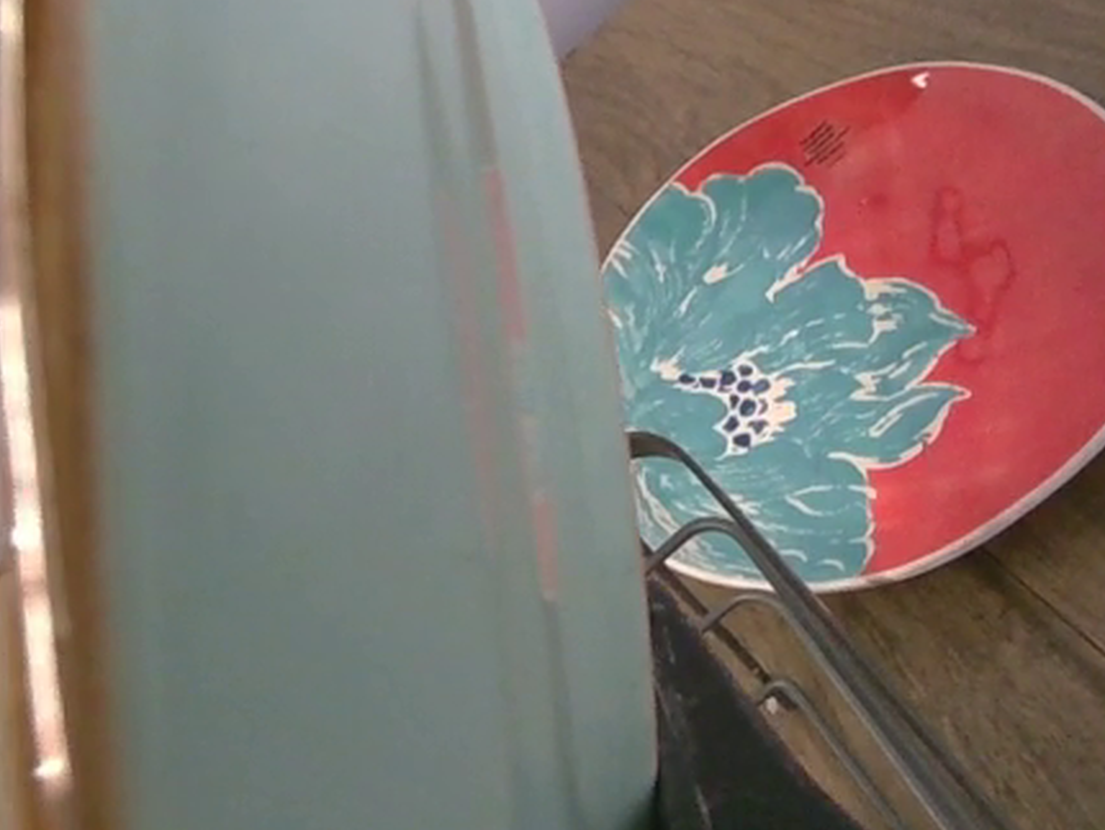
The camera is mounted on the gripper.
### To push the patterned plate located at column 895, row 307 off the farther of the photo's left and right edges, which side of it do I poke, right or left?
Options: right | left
right

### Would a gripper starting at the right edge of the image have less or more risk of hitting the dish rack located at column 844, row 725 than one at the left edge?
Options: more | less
more

